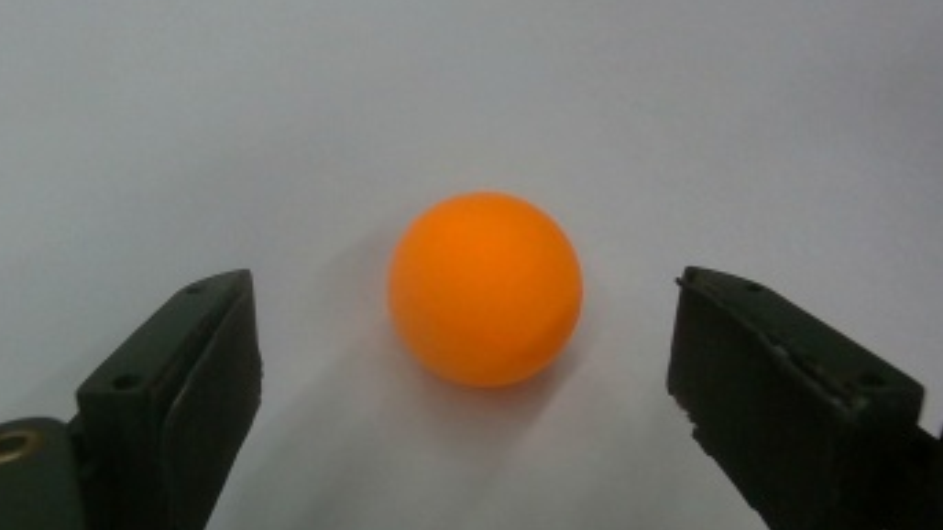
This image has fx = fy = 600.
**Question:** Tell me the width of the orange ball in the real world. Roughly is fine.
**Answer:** 4 cm

